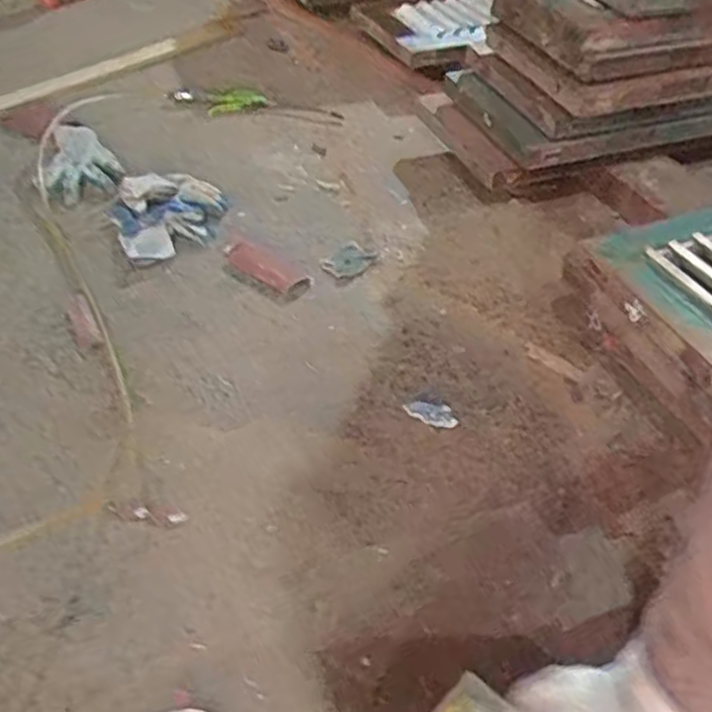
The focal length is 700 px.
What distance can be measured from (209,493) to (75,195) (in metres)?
0.616

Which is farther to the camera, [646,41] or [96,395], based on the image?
[646,41]

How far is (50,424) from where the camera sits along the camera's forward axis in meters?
0.805

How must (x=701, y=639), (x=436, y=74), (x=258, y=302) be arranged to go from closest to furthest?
1. (x=701, y=639)
2. (x=258, y=302)
3. (x=436, y=74)

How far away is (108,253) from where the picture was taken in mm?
1003

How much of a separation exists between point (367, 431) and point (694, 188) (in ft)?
2.568

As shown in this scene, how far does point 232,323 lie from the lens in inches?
37.25

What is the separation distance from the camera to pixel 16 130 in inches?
48.19

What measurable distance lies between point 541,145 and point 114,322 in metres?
0.674

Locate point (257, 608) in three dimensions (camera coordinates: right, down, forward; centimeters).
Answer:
(-9.5, 24.3, 67.4)

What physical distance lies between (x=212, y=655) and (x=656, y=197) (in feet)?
3.327

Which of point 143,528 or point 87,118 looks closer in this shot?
point 143,528

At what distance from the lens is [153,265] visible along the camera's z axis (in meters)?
0.998

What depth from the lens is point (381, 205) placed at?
3.824 feet

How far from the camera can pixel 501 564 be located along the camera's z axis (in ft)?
2.423

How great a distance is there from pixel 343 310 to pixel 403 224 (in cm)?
22.2

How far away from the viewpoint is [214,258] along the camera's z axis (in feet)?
3.338

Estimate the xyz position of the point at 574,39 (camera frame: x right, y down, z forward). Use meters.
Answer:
(0.316, -0.459, 1.015)

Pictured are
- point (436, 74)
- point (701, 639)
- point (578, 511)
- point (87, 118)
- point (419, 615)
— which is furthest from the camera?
point (436, 74)

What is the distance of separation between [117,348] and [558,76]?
727 millimetres

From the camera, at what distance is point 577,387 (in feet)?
3.041

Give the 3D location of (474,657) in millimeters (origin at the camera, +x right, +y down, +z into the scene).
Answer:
(113, 287, 668)

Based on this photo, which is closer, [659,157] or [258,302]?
[258,302]
